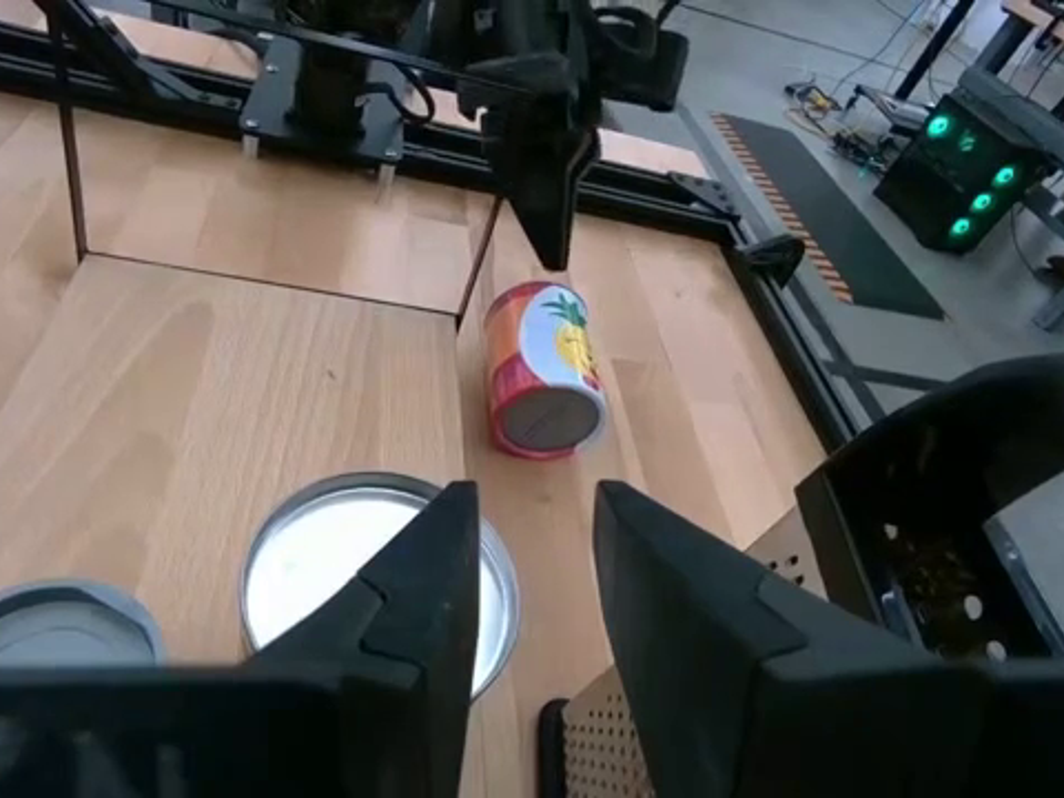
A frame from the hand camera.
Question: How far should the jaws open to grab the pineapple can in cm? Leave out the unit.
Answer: 5.9

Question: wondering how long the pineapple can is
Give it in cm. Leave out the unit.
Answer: 10.3

